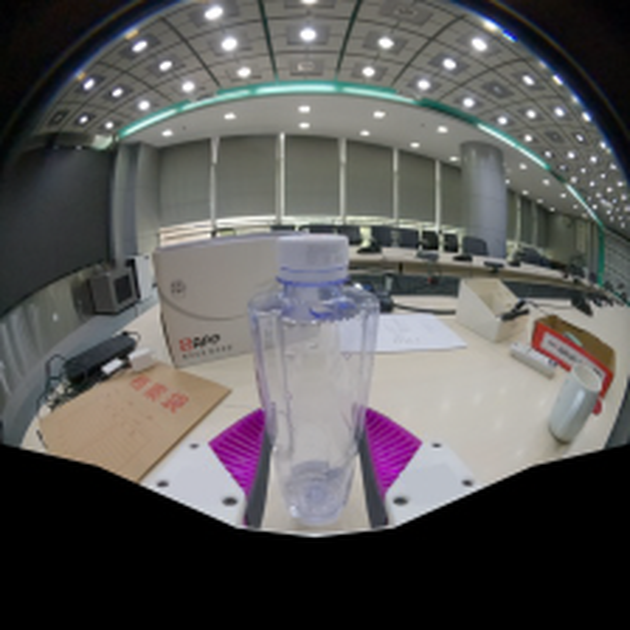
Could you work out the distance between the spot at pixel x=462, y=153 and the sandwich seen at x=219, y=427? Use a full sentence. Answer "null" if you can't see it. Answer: null
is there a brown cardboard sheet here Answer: Yes.
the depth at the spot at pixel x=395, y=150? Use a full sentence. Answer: Measured from the camera, the spot at pixel x=395, y=150 is 4.75m away.
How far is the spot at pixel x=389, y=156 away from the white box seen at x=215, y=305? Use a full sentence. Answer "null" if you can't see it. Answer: A straight line from the spot at pixel x=389, y=156 to the white box seen at x=215, y=305 would be 6.07m long.
